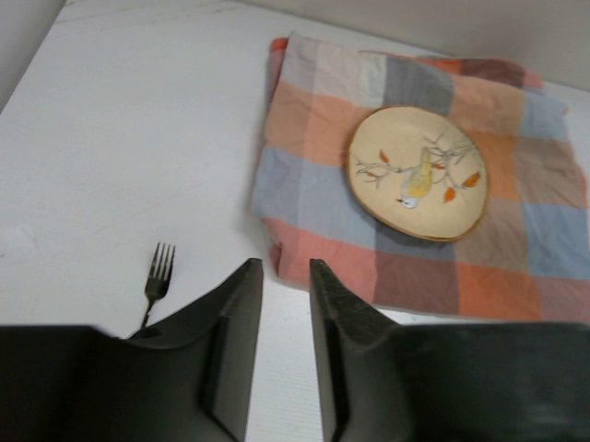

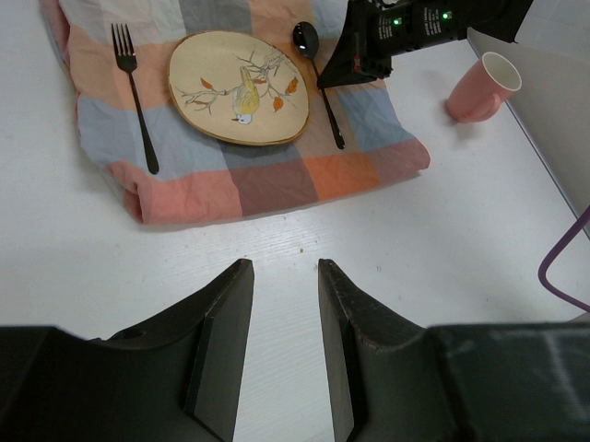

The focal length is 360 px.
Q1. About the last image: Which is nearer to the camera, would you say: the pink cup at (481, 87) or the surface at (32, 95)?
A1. the surface at (32, 95)

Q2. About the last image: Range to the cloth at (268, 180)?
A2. 45.0 cm

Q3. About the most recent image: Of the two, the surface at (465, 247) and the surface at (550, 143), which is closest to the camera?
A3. the surface at (465, 247)

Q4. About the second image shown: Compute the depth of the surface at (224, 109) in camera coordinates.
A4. 47.4 cm

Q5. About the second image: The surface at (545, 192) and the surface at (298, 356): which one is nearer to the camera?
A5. the surface at (298, 356)

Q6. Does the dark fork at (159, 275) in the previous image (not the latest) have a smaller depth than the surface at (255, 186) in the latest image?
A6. yes

